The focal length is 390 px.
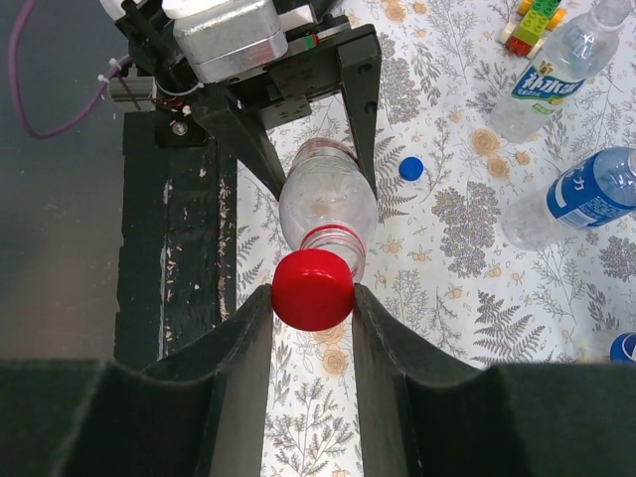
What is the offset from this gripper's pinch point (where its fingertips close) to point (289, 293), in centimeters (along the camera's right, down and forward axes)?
(-0.9, -0.1, -1.2)

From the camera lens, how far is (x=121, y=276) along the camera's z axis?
0.474 m

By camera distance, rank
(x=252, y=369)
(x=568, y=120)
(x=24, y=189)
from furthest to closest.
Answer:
(x=568, y=120) → (x=24, y=189) → (x=252, y=369)

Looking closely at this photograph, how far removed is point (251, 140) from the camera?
242 mm

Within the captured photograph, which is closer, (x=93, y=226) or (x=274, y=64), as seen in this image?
(x=274, y=64)

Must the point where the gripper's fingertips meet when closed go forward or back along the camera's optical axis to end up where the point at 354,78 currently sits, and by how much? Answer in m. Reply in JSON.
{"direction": "forward", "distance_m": 0.065}

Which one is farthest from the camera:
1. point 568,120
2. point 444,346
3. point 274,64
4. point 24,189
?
point 568,120

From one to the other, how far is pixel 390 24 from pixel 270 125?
39.3cm

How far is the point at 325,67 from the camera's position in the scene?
0.224m

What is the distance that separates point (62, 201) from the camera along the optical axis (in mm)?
495

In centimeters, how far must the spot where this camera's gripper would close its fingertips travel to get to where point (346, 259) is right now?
3.0

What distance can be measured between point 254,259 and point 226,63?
338 mm

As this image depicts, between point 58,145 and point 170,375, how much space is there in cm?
56.9

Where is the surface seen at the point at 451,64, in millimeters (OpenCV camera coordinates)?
(193, -259, 561)

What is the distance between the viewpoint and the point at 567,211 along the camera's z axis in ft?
1.258

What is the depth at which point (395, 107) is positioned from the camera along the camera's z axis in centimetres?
54.0

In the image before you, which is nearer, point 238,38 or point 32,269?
point 238,38

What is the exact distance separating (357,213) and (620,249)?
47.3 centimetres

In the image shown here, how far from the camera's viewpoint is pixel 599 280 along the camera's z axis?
489mm

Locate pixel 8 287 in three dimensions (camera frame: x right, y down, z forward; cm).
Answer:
(-37.5, 5.4, 46.7)

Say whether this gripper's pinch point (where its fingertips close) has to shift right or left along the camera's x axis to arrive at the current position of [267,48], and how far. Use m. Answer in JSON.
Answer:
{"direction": "left", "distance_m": 0.019}

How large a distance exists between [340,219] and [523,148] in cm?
44.3

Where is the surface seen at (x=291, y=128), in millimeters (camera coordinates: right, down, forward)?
(-36, -154, 527)

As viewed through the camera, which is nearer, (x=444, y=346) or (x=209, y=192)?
(x=444, y=346)

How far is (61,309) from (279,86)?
0.404m

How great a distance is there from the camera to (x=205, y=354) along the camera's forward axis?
3.20 inches

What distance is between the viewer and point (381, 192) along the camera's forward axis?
1.670ft
